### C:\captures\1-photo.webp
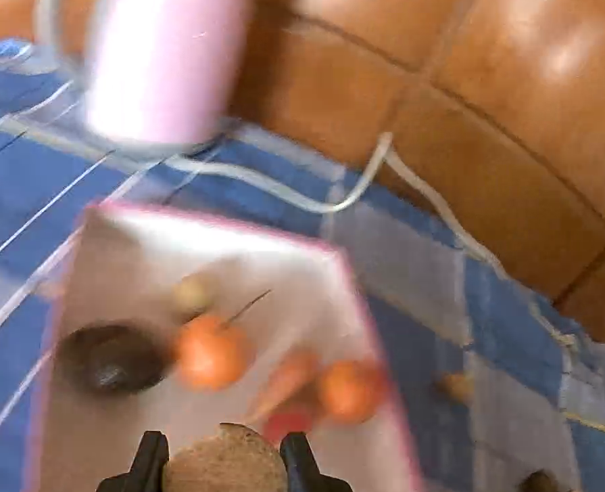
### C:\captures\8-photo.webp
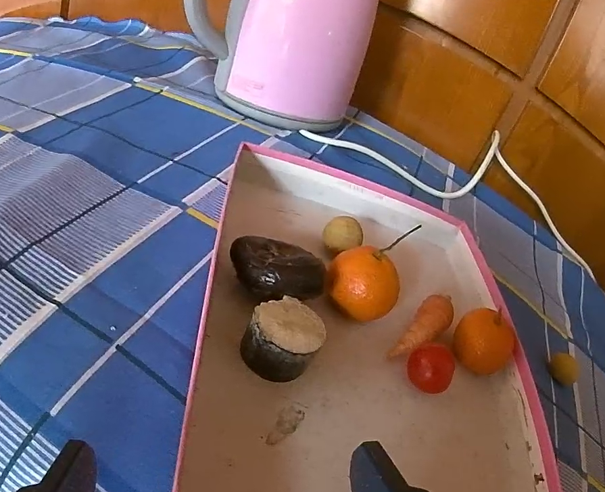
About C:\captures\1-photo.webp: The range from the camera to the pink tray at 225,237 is 11.5 in.
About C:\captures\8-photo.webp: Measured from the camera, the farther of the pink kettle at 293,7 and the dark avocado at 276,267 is the pink kettle.
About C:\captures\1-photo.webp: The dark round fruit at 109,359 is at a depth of 6.8 in.
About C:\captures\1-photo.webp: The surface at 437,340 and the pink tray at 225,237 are 8.4 in apart.
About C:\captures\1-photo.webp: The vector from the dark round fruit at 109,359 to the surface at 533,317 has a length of 19.0 in.
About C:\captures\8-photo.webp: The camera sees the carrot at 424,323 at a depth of 9.2 in.
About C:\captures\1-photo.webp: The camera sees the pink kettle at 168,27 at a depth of 12.0 in.
